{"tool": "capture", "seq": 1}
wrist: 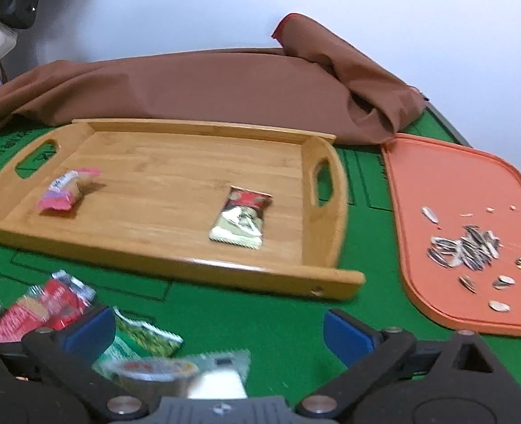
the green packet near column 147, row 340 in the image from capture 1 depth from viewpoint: 186 mm.
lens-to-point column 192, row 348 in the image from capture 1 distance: 199 mm.
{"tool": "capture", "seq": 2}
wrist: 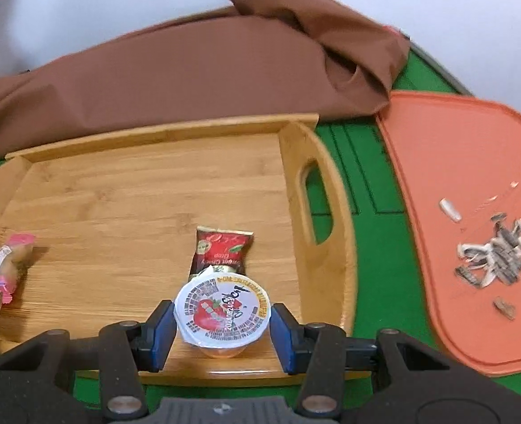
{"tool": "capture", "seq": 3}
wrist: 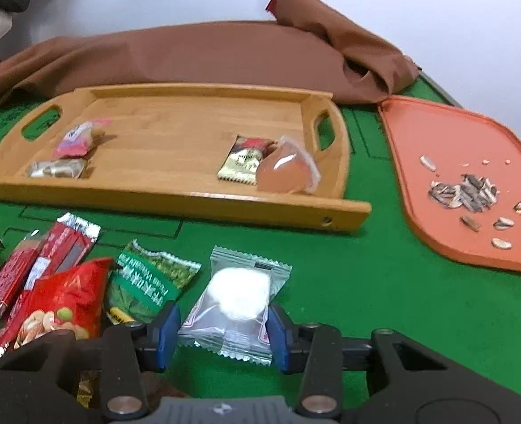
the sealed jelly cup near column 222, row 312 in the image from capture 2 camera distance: 138 mm.
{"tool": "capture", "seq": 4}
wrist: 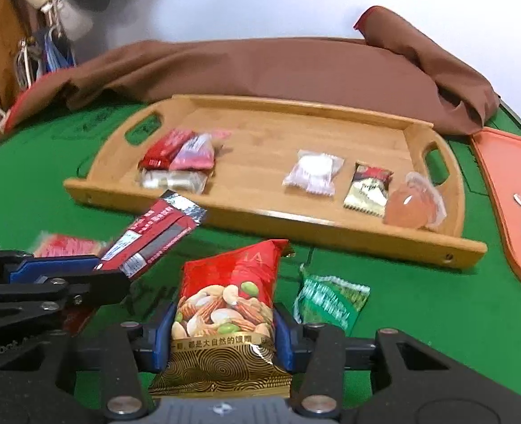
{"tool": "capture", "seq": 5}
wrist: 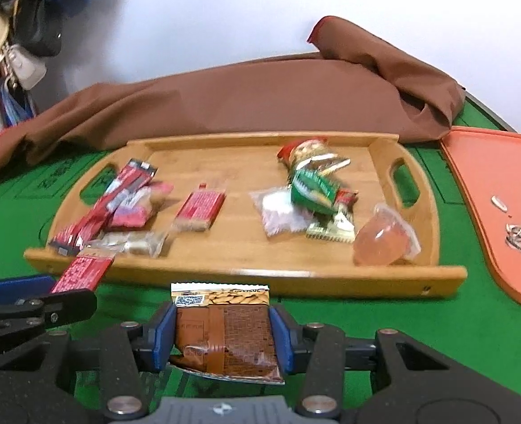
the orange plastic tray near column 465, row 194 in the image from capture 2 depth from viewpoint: 274 mm.
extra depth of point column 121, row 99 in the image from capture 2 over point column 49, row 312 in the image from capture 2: 156 mm.
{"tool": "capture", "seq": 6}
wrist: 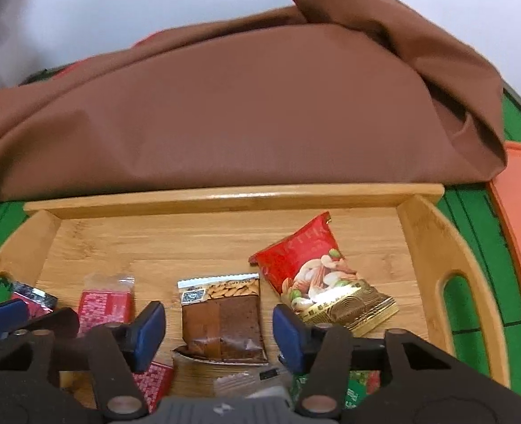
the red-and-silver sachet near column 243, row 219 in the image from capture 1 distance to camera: 280 mm.
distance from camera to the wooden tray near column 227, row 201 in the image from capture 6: 255 mm.
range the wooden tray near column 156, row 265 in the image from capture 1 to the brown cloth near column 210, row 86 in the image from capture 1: 337 mm.
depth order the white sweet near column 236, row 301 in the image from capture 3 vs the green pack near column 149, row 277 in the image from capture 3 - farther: The green pack.
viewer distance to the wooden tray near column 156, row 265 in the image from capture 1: 232 mm.
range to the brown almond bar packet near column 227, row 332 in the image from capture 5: 129 mm.
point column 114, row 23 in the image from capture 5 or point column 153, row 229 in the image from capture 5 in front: Point column 153, row 229 in the image from capture 5.
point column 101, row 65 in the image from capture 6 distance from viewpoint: 325 mm.
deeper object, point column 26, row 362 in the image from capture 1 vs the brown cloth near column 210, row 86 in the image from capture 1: The brown cloth near column 210, row 86 in the image from capture 1.
